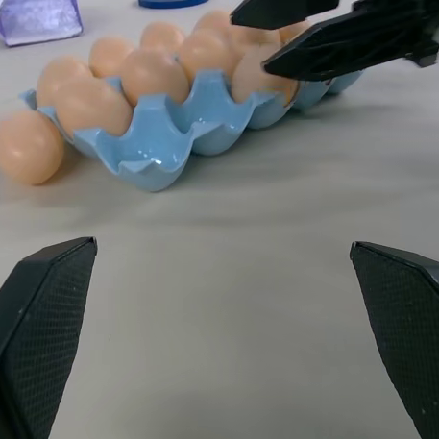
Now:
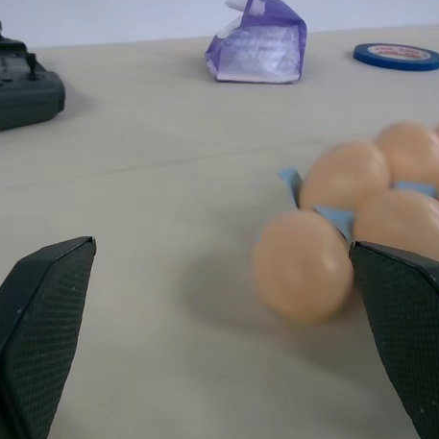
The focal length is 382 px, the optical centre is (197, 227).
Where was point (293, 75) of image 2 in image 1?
[76, 28]
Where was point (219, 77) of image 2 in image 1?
[9, 42]
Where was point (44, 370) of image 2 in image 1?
on the gripper
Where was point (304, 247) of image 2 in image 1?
[20, 133]
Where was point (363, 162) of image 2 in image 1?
[72, 71]
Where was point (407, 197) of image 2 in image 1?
[86, 82]
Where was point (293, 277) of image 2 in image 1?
[16, 154]
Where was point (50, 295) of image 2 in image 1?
on the gripper
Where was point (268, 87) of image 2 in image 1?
[57, 44]
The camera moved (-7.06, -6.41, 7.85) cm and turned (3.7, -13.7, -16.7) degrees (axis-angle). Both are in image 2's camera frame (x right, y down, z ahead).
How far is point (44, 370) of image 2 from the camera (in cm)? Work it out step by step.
In image 1: it moves with the camera, so can't triangulate
Depth ~ 6.9 cm
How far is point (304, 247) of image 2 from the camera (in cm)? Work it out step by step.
In image 1: (20, 133)
Lens distortion: small
Without the rotation = (20, 133) rotated by (-3.7, 13.7, 16.7) degrees = (150, 134)
Shift in x = 150 - 304 = -154 px
Pixels from centre = 150 - 197 = -47 px
Depth = (focal length * move right - pixels from centre * move ahead) / shift = (382 * (-7.06) - (-47) * 7.85) / (-154) = (-2696.92 - (-368.95)) / (-154) = -2327.97 / (-154) = 15.1 cm
